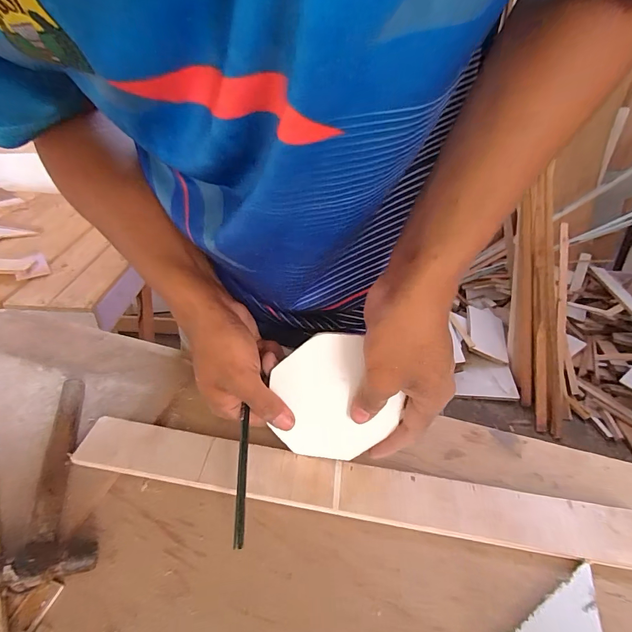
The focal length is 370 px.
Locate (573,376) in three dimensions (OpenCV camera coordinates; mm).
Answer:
(1060, 253, 1534)

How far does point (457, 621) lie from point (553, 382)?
4.604ft

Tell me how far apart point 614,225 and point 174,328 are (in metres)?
2.11

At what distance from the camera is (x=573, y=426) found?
1394 millimetres

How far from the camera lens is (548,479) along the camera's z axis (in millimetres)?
338

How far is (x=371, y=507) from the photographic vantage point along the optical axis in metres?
0.30

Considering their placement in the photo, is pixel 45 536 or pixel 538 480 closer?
pixel 45 536

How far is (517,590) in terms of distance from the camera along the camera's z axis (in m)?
0.27

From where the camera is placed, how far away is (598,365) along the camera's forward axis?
162.3cm

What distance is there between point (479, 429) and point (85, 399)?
1.329 ft

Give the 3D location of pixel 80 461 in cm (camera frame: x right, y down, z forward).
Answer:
(-20.0, 12.4, 30.7)

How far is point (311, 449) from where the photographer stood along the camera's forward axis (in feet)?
1.08

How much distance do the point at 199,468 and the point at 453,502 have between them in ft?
0.71

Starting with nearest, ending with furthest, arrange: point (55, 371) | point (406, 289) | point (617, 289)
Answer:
point (406, 289)
point (55, 371)
point (617, 289)

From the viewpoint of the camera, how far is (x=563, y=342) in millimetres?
1523

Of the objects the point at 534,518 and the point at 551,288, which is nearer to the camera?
the point at 534,518

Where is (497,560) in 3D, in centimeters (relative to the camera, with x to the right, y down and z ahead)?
(14.1, 19.2, 28.3)

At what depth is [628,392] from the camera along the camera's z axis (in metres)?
1.49

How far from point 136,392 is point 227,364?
16.3cm

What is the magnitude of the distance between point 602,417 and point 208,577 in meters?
1.66

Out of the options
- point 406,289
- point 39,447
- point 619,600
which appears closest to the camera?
point 406,289

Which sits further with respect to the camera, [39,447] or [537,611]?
[39,447]

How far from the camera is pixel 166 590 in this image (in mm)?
253
